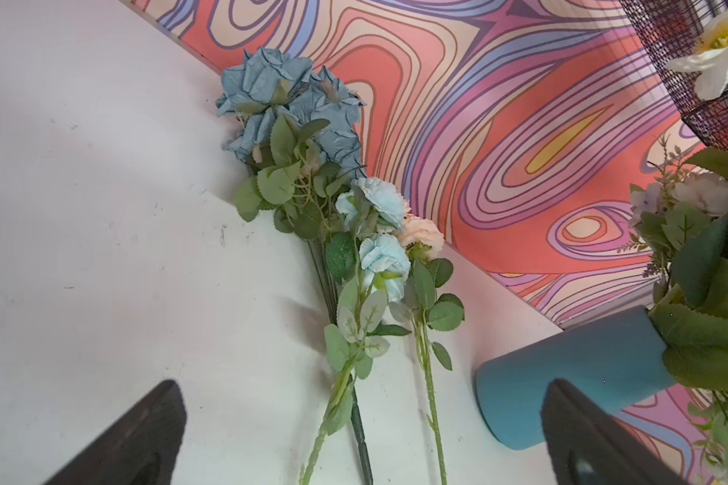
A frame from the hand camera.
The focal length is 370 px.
**Where would you grab the blue vase, its right or left side, to pull it out toward the nearest side edge of the image?**
Right.

**Panning which way, left or right, would bring the blue vase through the centre of the view before it exits?**
Right.

